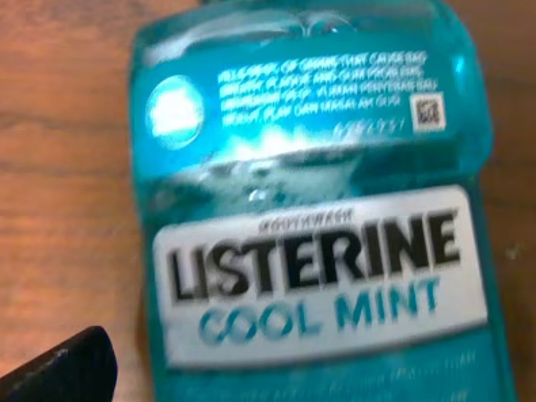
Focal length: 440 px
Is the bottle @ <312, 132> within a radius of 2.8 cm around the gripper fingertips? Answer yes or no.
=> no
